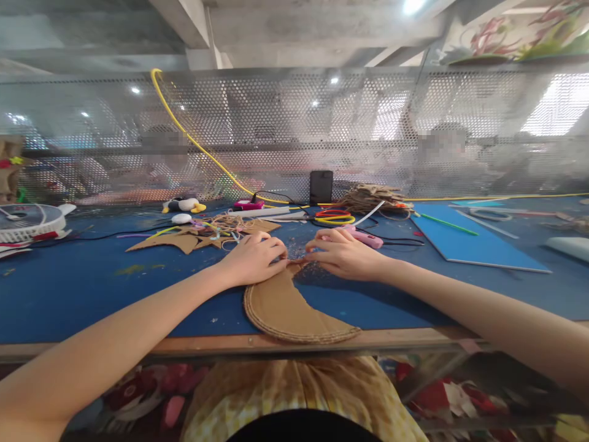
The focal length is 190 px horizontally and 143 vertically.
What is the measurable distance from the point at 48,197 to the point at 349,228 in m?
1.252

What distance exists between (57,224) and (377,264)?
812mm

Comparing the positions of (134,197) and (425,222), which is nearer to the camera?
(425,222)

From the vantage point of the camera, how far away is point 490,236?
50.7 centimetres

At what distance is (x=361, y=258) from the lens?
12.11 inches

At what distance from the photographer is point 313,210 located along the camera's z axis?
66.9 cm

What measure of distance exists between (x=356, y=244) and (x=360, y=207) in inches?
13.12

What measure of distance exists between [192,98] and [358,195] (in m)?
3.958

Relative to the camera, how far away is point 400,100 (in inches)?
160.20

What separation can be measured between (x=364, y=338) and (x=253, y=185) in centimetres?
84.0

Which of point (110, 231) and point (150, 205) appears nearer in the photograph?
point (110, 231)

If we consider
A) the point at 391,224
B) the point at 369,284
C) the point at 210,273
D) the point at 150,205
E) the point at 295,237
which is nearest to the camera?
the point at 210,273

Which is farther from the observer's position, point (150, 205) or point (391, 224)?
point (150, 205)

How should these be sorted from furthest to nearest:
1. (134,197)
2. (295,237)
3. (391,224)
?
1. (134,197)
2. (391,224)
3. (295,237)

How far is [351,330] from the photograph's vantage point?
24.5cm

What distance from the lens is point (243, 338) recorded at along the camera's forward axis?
23.4cm

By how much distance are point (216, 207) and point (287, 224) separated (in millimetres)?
308

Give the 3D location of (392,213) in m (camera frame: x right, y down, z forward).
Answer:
(0.301, -0.033, 0.636)

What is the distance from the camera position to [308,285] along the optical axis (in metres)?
0.319

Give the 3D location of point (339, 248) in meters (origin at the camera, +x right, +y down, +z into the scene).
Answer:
(0.071, 0.059, 0.322)

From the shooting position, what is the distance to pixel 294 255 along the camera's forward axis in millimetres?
411

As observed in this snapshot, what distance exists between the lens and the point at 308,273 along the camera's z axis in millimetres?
351

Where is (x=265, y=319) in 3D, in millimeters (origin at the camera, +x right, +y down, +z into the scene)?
(-38, 172, 253)
